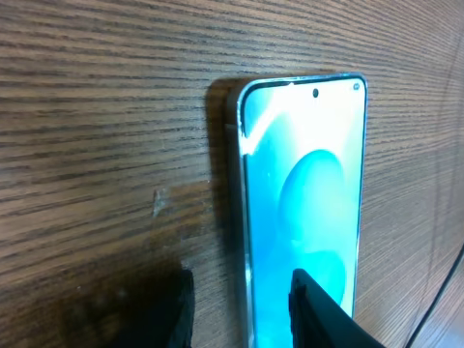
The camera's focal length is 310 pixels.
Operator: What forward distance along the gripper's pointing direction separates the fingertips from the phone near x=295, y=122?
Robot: 1.2 in
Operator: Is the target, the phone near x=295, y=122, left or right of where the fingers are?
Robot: right
